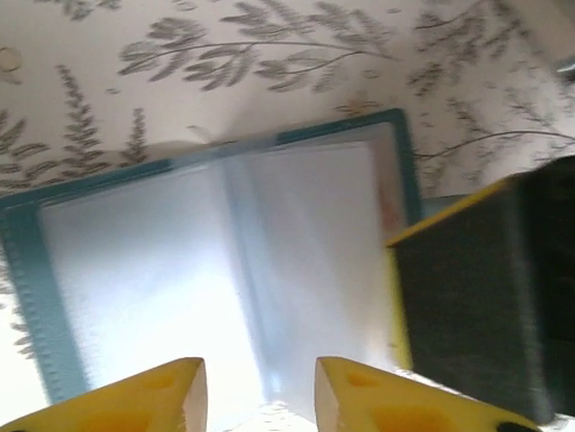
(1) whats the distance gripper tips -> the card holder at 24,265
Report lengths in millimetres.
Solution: 103 mm
